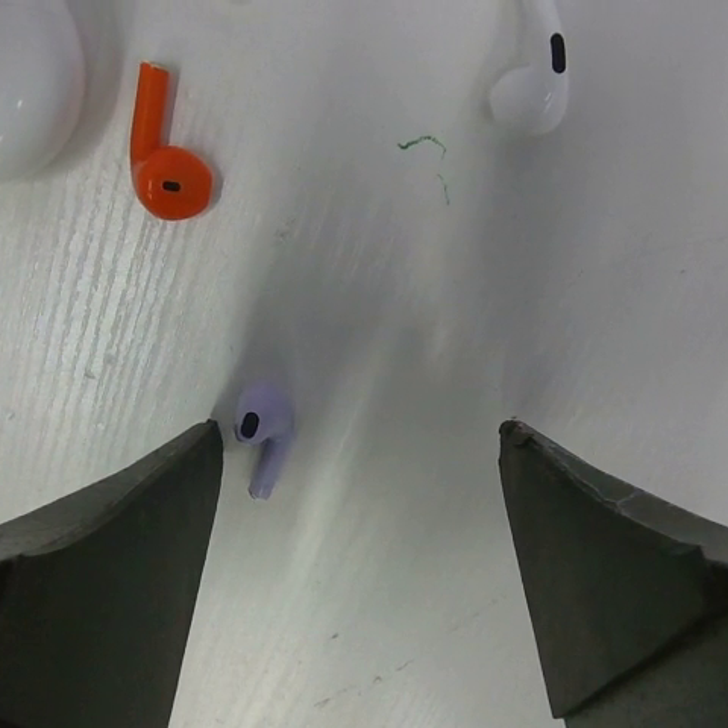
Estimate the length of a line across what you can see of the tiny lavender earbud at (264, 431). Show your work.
Real size: about 3.0 cm
Edges: (264, 382), (264, 498)
Apparent size = 498 - 382 = 116 px
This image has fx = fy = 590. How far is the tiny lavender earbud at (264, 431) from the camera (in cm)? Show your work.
Depth = focal length * real size / apparent size = 590 * 3.0 / 116 = 15.3 cm
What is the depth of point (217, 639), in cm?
17.0
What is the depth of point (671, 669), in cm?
6.5
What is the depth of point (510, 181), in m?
0.138
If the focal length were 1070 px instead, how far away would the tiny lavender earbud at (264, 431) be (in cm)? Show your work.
Depth = focal length * real size / apparent size = 1070 * 3.0 / 116 = 27.7 cm
